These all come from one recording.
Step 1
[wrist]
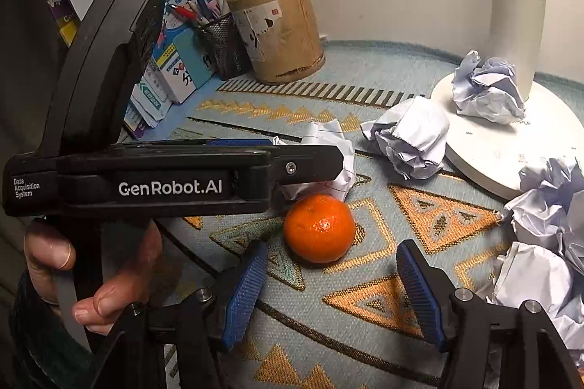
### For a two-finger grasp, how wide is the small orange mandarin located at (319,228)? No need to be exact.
0.04 m

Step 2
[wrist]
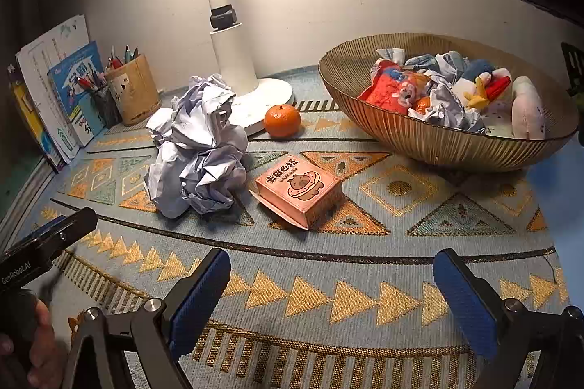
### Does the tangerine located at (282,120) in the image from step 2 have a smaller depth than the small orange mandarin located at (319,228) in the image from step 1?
No

